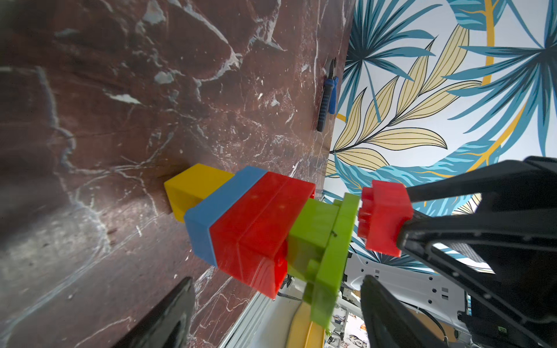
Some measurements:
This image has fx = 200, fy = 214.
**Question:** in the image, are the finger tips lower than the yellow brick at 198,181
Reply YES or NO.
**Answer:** YES

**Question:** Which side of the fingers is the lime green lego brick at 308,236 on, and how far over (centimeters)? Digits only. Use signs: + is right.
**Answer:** 1.5

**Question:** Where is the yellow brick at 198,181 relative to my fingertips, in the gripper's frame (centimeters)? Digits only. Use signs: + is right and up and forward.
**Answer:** [-5.7, 2.0, 5.9]

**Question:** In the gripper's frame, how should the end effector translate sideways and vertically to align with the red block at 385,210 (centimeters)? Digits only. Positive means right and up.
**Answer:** [5.9, 2.2]

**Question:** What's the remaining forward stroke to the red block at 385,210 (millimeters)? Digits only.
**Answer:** 25

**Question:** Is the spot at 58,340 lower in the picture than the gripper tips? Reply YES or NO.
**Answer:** YES

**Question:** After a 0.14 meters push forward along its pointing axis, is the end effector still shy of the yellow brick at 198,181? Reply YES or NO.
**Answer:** NO

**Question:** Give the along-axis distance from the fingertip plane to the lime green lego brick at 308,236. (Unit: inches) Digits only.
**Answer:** 0.4

